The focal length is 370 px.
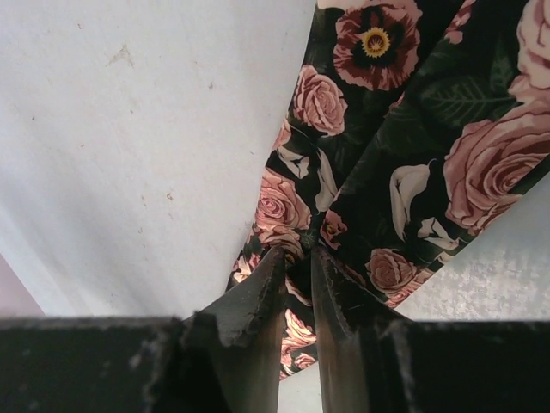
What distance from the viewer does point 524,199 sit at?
9.3cm

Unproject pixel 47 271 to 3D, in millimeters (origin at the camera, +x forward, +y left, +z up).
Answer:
(478, 283, -81)

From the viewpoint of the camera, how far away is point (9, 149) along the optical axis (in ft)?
1.027

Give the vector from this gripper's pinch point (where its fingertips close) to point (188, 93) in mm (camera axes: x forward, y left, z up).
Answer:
(2, 44, 64)

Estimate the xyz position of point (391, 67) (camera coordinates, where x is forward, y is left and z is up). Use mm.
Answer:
(92, -30, 35)

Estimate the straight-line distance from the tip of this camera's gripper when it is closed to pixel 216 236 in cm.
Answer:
6.1

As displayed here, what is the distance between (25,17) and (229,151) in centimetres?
13.5

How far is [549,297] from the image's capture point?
4.03 inches

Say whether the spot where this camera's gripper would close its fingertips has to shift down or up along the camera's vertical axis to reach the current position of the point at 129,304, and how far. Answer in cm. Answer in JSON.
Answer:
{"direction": "down", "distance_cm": 7.2}

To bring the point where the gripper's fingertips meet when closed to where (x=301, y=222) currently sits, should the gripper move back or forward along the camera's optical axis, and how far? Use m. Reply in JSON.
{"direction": "back", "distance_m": 0.018}

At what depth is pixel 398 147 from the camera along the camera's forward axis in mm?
94

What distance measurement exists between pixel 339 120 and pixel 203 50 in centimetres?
6.2

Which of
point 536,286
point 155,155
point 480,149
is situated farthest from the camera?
point 155,155

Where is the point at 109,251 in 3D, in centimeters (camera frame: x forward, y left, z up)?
(30.3, 13.1, -3.6)

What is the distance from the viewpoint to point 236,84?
0.438ft

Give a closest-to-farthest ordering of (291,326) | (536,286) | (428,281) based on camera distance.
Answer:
(536,286)
(428,281)
(291,326)

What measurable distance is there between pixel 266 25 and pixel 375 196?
0.062 meters

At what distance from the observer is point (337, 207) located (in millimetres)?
115

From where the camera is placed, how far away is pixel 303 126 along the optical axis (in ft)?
0.371

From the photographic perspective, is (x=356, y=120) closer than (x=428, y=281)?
Yes

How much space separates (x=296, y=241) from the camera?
137mm

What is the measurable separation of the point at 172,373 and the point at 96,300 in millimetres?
430

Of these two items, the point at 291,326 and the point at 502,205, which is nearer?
the point at 502,205

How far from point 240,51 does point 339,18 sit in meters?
0.043

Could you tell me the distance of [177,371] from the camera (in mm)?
34

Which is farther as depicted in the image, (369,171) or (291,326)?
(291,326)

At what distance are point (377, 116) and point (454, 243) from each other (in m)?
0.040
